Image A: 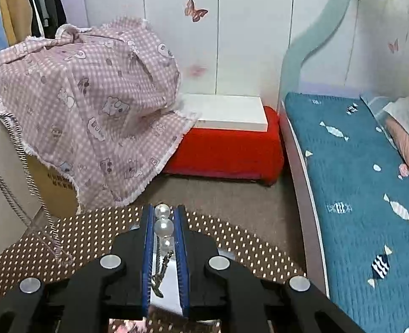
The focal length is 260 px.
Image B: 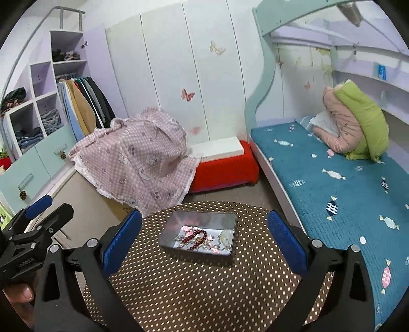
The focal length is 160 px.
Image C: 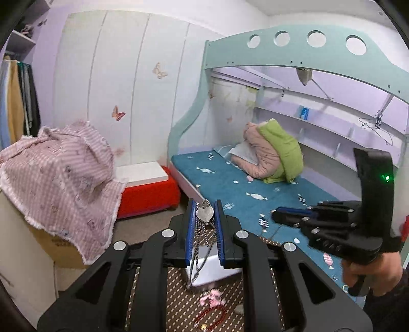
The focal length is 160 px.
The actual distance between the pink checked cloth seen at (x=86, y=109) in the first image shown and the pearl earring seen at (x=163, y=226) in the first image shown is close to 78.3 centimeters.
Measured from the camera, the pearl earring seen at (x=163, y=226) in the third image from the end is 11.4 centimeters away.
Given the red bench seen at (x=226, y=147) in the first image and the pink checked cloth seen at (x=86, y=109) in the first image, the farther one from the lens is the red bench.
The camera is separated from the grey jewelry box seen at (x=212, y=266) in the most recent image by 27.1 centimeters.
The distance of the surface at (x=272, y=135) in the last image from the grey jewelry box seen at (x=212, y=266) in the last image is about 131.8 centimeters.
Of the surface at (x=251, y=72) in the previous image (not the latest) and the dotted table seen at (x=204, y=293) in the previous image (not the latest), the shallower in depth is the dotted table seen at (x=204, y=293) in the previous image (not the latest).
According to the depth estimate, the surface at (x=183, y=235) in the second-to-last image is 34.9 centimeters from the camera.
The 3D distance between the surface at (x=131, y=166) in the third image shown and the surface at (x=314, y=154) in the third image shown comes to 187.4 centimeters.
